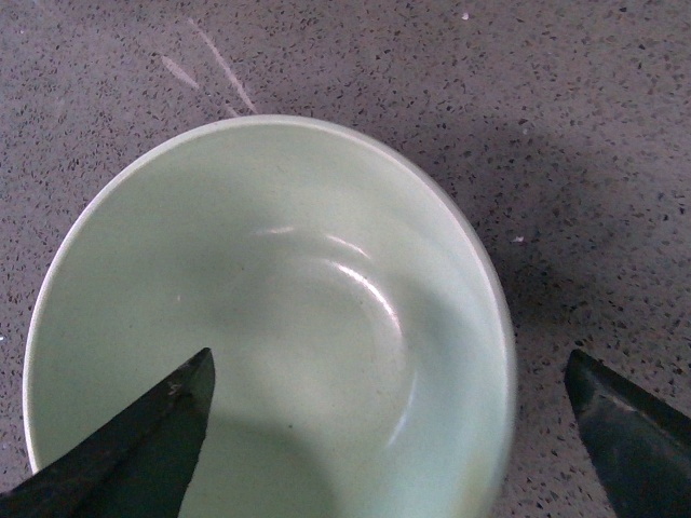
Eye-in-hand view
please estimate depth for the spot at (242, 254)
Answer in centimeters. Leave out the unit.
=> 16.0
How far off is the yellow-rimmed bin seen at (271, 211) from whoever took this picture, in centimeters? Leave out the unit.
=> No yellow-rimmed bin in this image
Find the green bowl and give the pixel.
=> (270, 334)
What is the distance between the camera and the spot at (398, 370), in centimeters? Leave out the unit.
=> 15.2
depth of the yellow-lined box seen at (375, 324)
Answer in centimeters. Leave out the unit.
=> Not in frame
